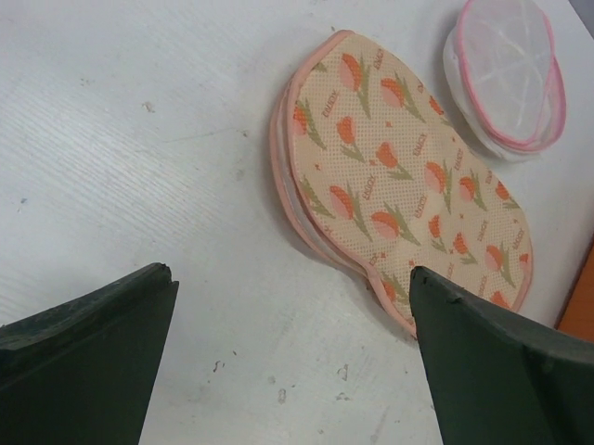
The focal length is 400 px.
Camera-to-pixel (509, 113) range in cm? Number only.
38.0
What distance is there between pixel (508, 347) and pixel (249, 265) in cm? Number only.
24.6
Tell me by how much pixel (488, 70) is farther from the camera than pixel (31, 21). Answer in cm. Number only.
12.2
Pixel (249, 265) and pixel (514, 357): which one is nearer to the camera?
pixel (514, 357)
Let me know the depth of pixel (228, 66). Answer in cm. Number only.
30.5
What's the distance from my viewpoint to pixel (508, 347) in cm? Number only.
7.6
